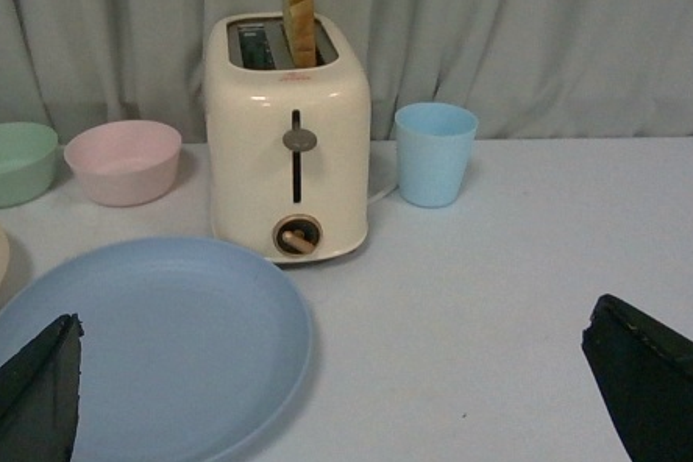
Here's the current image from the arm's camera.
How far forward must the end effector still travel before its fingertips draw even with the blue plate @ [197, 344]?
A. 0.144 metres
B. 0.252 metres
B
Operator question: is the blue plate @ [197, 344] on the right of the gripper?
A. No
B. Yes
A
